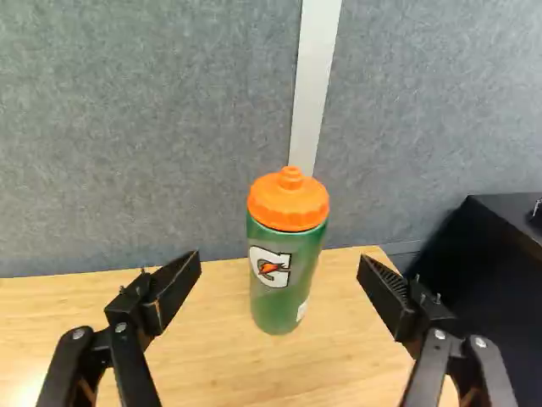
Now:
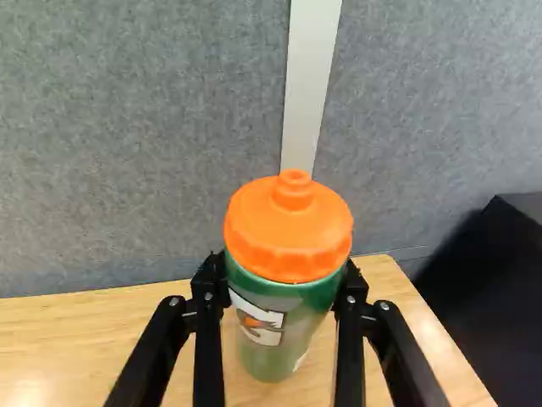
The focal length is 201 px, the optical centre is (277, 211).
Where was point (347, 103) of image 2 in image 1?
[339, 121]
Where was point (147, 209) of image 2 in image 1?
[183, 202]
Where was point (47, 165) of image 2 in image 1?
[114, 165]
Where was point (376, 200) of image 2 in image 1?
[365, 198]
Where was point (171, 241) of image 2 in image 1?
[198, 229]
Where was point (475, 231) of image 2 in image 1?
[453, 227]
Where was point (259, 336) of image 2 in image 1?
[273, 279]
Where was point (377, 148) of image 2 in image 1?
[364, 156]
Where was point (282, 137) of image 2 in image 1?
[289, 147]
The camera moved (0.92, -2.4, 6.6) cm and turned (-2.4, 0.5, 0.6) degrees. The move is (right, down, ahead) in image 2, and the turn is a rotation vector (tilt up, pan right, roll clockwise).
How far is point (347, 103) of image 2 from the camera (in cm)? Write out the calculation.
Same point in image 1: (339, 121)
Lens distortion: small
With the camera's turn undone = (339, 121) rotated by (2.4, -0.5, -0.6) degrees = (337, 110)
Shift in x = 337 - 347 = -10 px
Pixels from centre = 337 - 277 = 60 px
Depth = (focal length * move right - pixels from centre * move ahead) / shift = (201 * 0.92 - 60 * 6.6) / (-10) = (184.92 - 396) / (-10) = -211.08 / (-10) = 21.1 cm
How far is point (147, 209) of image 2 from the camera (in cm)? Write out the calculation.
Same point in image 1: (183, 202)
Lens distortion: small
With the camera's turn undone = (183, 202) rotated by (2.4, -0.5, -0.6) degrees = (180, 194)
Shift in x = 180 - 147 = 33 px
Pixels from centre = 180 - 277 = -97 px
Depth = (focal length * move right - pixels from centre * move ahead) / shift = (201 * 0.92 - (-97) * 6.6) / 33 = (184.92 - (-640.2)) / 33 = 825.12 / 33 = 25.0 cm
